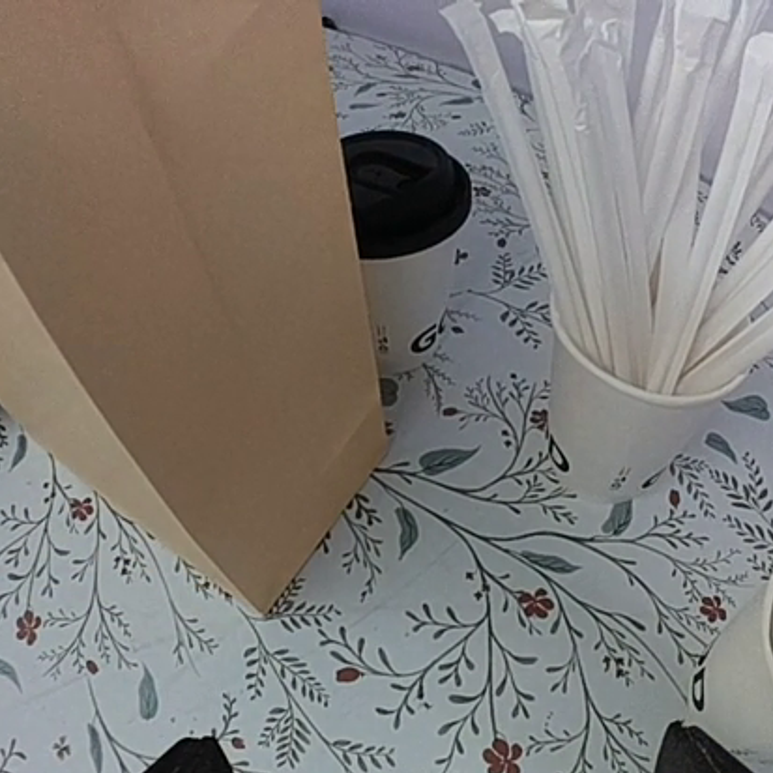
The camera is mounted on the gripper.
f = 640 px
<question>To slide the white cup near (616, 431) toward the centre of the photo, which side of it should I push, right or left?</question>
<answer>Right</answer>
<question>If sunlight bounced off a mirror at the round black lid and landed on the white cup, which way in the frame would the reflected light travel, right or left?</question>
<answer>Right</answer>
